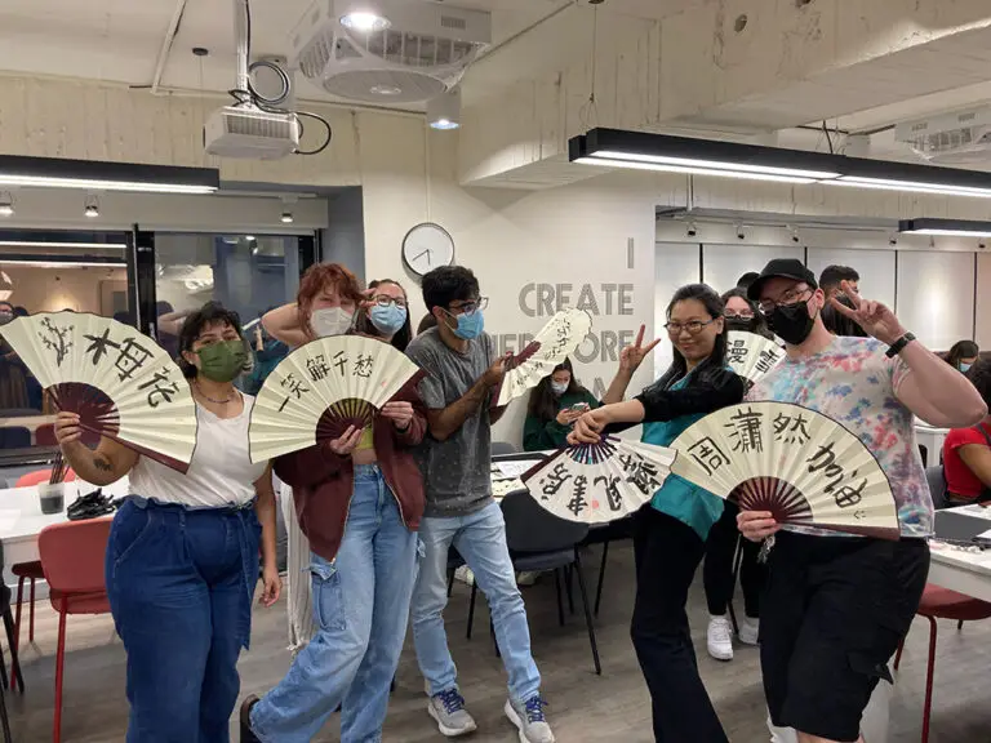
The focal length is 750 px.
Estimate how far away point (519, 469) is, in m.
4.12
